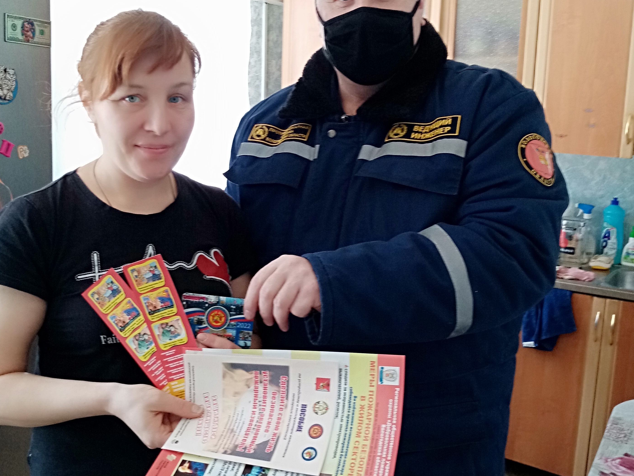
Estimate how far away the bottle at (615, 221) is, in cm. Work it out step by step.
Edge pixels: (617, 198), (614, 263)
Real size ≈ 28.2 cm
Size in pixels = √((617 − 614)² + (263 − 198)²) = 65 px
Focal length ≈ 710 px
Depth = focal length × real size ÷ size in pixels = 710 × 28.2 ÷ 65 = 308.0 cm
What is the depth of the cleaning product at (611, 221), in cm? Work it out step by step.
Edge pixels: (616, 198), (614, 263)
Real size ≈ 28.4 cm
Size in pixels = √((616 − 614)² + (263 − 198)²) = 65 px
Depth = focal length × real size ÷ size in pixels = 710 × 28.4 ÷ 65 = 310.2 cm
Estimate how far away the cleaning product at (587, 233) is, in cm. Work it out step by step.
Edge pixels: (583, 202), (587, 263)
Real size ≈ 26.3 cm
Size in pixels = √((587 − 583)² + (263 − 202)²) = 61 px
Depth = focal length × real size ÷ size in pixels = 710 × 26.3 ÷ 61 = 306.1 cm
